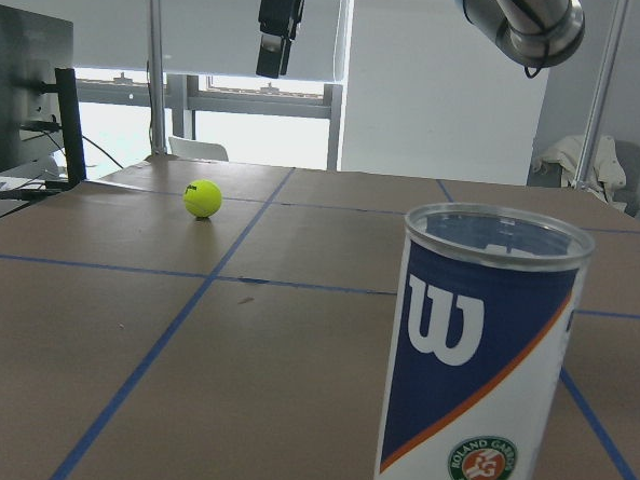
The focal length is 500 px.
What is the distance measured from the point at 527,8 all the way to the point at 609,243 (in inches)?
16.41

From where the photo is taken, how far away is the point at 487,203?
100.4cm

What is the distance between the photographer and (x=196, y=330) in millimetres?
494

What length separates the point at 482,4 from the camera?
699mm

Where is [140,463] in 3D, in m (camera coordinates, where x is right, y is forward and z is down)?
(-0.119, 0.333, 0.149)

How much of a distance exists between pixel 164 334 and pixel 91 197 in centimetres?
49.8

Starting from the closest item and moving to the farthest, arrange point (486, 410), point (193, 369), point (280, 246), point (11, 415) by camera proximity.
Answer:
1. point (486, 410)
2. point (11, 415)
3. point (193, 369)
4. point (280, 246)

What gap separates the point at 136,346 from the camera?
0.462 m

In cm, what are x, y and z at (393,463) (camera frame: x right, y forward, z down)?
(3.0, 20.3, 9.1)

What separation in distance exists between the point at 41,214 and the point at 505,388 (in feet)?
2.622

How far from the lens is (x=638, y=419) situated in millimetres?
404

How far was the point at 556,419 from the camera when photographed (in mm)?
399

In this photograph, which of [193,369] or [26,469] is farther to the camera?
[193,369]

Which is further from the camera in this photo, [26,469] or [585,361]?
[585,361]

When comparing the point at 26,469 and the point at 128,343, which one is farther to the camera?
the point at 128,343

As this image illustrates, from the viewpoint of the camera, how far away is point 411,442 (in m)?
0.193

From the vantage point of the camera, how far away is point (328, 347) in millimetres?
477

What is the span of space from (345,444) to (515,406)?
0.207 meters

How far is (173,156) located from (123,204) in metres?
0.391

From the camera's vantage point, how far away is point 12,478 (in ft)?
1.034

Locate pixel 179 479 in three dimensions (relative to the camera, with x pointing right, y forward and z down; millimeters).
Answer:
(-90, 322, 155)

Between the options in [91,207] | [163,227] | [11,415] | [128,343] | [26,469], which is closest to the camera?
[26,469]

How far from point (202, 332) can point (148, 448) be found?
0.154m
